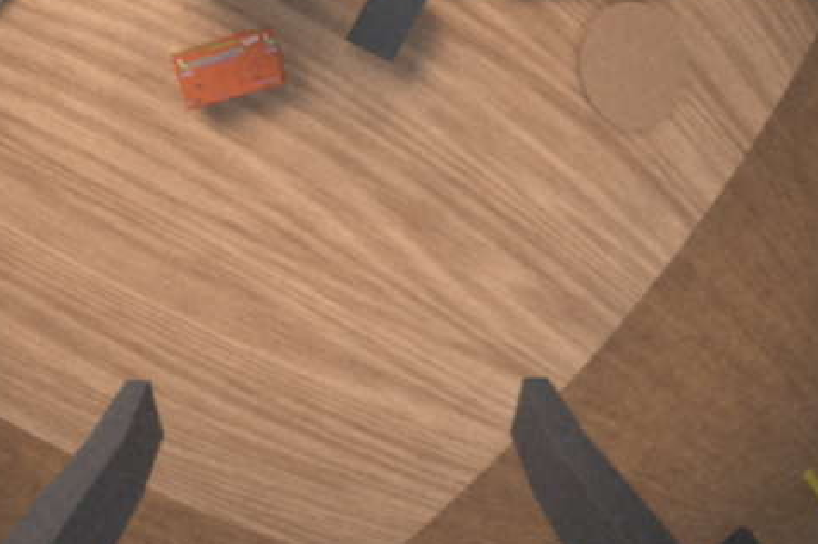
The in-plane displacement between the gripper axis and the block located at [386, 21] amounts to 30 millimeters right and 82 millimeters up.
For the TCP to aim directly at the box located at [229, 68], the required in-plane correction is 63 millimeters left and 55 millimeters up.
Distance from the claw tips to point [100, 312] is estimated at 350 millimeters.
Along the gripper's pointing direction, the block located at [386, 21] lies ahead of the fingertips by 236 millimeters.
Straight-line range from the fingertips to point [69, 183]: 329 millimeters.
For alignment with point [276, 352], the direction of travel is left.
